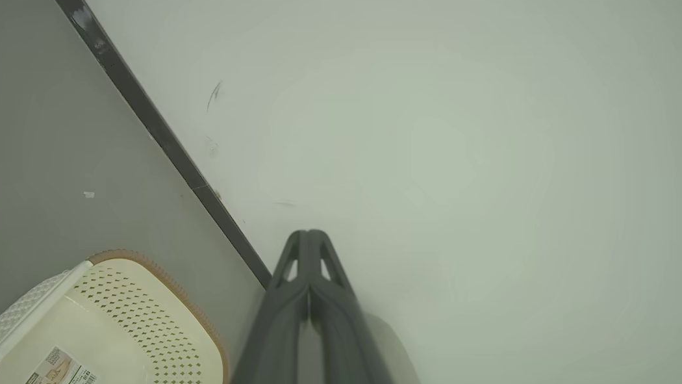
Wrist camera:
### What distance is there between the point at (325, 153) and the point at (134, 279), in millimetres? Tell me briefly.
Just about 356 millimeters.

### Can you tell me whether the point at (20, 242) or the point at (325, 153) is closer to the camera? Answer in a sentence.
The closer one is the point at (20, 242).

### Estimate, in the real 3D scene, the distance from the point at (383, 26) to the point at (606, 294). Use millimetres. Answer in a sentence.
I get 685 millimeters.

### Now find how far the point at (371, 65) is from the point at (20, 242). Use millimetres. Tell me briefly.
roughly 523 millimeters

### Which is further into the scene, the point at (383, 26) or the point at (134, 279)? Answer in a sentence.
It's the point at (383, 26).

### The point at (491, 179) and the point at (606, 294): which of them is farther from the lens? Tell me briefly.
the point at (606, 294)

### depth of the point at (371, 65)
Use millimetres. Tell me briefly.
Approximately 479 millimeters.

